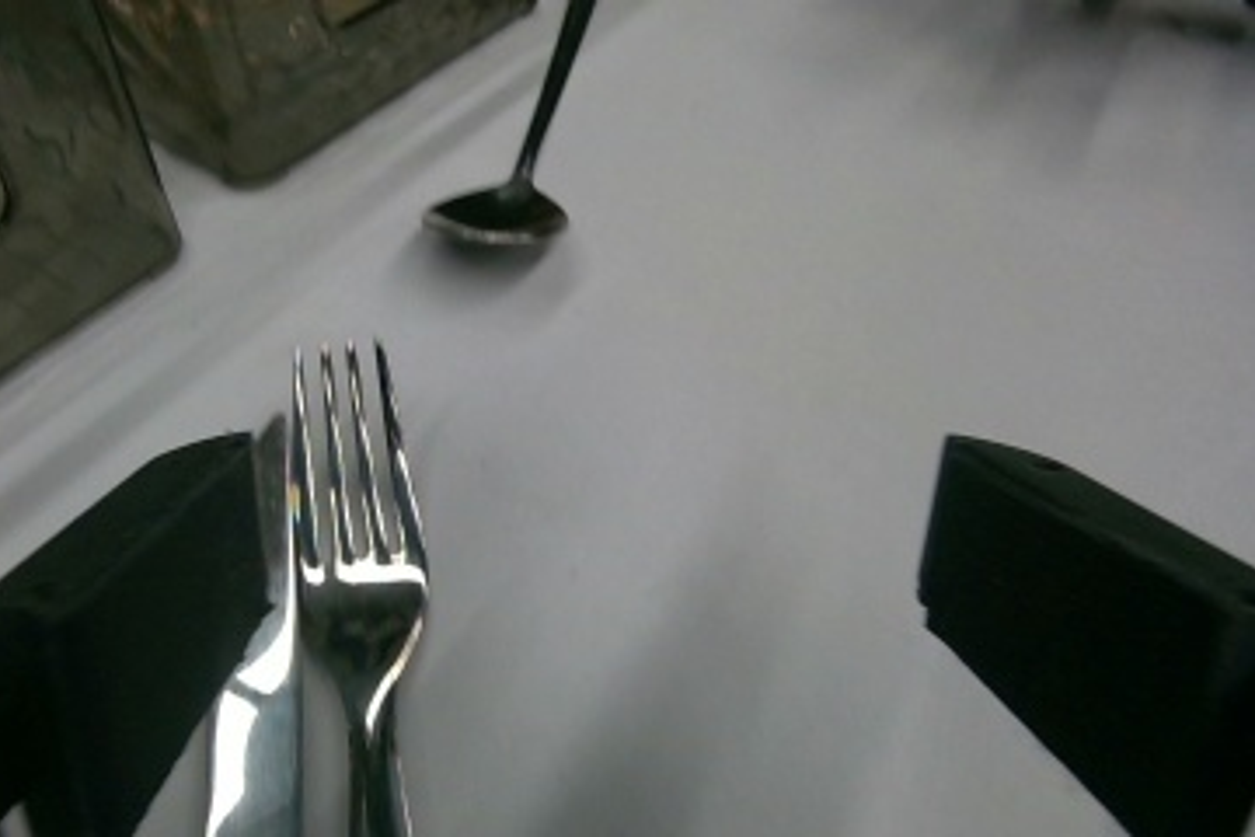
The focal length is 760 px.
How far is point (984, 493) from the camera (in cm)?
7.9
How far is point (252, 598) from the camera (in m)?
0.089
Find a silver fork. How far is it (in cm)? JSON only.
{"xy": [364, 584], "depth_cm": 13.8}
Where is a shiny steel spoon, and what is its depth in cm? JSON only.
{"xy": [507, 214], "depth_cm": 19.3}
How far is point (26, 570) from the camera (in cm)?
6.4
